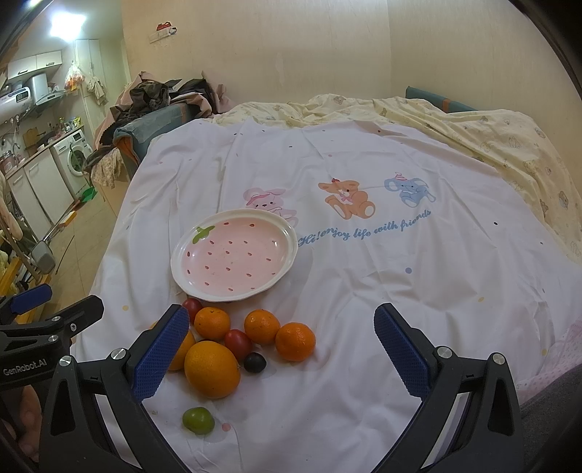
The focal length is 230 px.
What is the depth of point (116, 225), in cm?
42.4
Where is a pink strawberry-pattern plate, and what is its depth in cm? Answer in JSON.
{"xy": [287, 233], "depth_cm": 36.1}
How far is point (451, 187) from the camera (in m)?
0.41
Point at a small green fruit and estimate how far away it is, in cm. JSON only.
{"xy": [198, 419], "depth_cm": 15.4}
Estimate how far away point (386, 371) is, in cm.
19.5
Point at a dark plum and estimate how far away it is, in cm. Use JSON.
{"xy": [254, 362], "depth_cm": 21.4}
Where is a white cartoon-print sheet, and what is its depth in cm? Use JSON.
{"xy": [363, 254], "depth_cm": 33.4}
